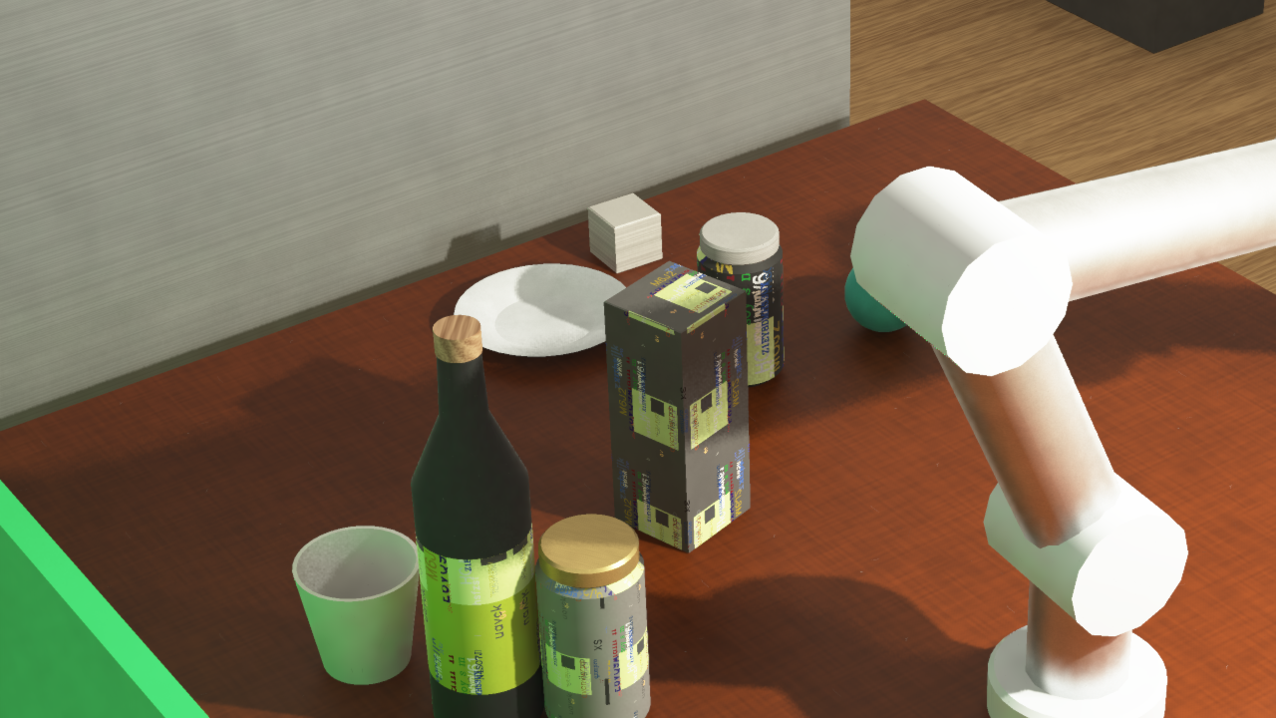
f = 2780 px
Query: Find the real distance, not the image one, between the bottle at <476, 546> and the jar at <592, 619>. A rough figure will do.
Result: 0.1 m
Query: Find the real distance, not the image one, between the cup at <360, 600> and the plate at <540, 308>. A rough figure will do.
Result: 0.5 m
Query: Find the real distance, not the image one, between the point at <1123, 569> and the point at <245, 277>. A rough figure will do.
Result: 1.0 m
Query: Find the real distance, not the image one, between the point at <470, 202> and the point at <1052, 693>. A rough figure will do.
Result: 0.9 m
